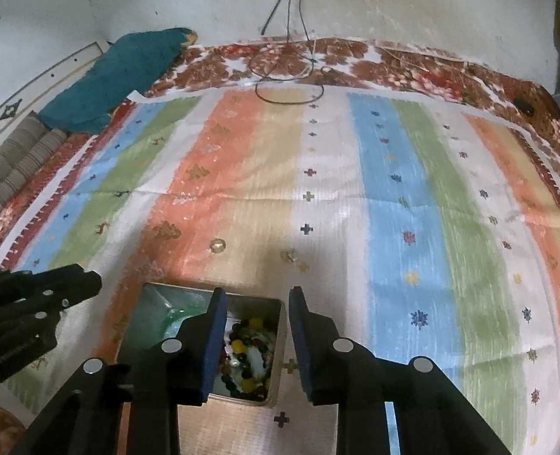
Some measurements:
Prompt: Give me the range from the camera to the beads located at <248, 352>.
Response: 241 millimeters

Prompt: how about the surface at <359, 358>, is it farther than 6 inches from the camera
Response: nope

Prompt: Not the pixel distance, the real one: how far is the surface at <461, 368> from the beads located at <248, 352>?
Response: 236 millimeters

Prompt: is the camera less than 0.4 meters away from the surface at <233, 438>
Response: yep

